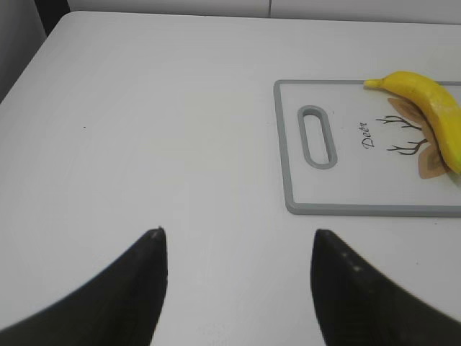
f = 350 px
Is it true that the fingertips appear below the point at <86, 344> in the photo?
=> No
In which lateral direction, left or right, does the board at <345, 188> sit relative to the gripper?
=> Right
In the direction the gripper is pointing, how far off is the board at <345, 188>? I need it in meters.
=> 0.271m
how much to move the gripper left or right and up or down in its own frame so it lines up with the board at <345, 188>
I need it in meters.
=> Right by 0.126m; down by 0.097m
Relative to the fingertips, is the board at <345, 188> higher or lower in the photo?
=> Higher
